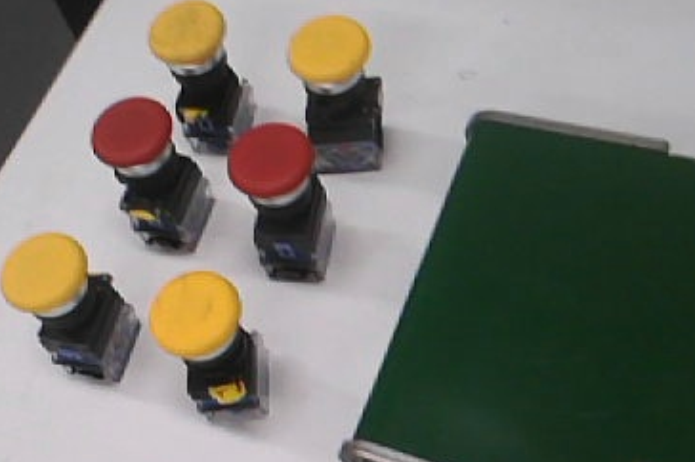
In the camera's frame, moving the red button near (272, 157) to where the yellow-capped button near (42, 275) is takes 9.6 cm to the left, 5.1 cm down and 0.5 cm back.
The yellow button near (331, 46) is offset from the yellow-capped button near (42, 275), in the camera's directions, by 12.2 cm to the right, 10.4 cm up and 2.7 cm forward.
